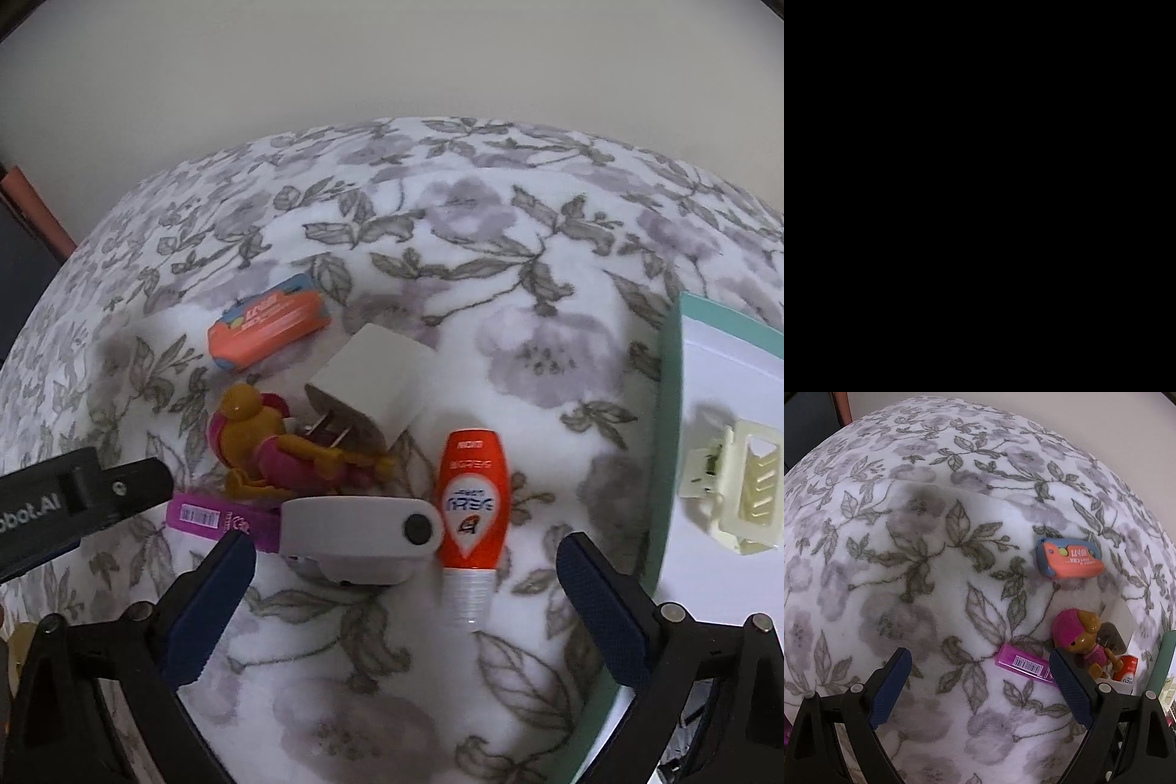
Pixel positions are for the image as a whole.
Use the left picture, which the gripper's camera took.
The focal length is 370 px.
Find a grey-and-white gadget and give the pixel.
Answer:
(360, 533)

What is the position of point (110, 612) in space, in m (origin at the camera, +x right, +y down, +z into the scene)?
(-0.174, 0.128, 0.146)

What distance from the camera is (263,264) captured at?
0.248 metres

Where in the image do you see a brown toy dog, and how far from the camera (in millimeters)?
(275,447), 134 millimeters

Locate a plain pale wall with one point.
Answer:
(397, 60)

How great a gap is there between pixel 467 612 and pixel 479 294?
0.153 metres

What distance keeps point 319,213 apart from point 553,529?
0.263 meters

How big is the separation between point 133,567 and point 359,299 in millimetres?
205

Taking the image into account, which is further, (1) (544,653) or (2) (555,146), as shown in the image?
(2) (555,146)

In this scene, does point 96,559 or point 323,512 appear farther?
point 96,559

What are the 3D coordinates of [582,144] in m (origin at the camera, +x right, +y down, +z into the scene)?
(0.170, -0.233, 0.254)

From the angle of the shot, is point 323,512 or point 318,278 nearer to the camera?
point 323,512

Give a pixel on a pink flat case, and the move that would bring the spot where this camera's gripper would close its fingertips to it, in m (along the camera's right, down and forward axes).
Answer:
(214, 518), offset (-0.088, 0.009, 0.026)

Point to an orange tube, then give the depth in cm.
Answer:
[470,500], 12.4 cm

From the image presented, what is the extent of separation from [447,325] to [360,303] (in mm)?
52

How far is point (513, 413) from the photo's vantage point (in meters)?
0.156

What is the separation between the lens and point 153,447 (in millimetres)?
193

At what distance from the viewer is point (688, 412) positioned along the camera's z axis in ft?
0.436

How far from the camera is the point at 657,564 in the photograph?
9.0 cm

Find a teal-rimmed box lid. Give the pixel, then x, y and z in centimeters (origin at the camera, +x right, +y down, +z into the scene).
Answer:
(670,422), at (11.1, 1.0, 11.8)

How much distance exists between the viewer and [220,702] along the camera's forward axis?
11.6 cm

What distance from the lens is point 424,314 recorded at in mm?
191

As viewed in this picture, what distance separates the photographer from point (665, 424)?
12.3cm
